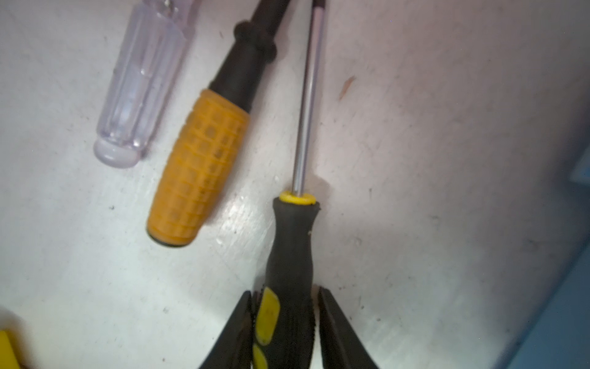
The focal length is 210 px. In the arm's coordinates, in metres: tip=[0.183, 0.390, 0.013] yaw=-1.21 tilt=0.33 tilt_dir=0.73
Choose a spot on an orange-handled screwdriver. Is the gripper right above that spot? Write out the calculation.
Orange-handled screwdriver: at (197, 166)
Where the gripper would land: (280, 301)
Offset right in the picture ≈ -0.027 m
Offset up in the picture ≈ 0.059 m
Picture right, in the arm's axes = (cos(yaw), sin(yaw)) = (cos(-1.21), sin(-1.21)) = (0.353, -0.936)
Picture up, in the arm's axes = (-sin(yaw), cos(yaw)) = (0.936, 0.353)
Move = offset right × picture right + offset up × picture up = -0.027 × (0.353, -0.936) + 0.059 × (0.936, 0.353) = (0.046, 0.046) m
Goal = tip + move = (0.183, 0.390) + (0.046, 0.046) = (0.229, 0.436) m
Distance to move = √(0.046² + 0.046²) = 0.065 m
Lined up (within 0.02 m)? 0.065 ≥ 0.02, so no
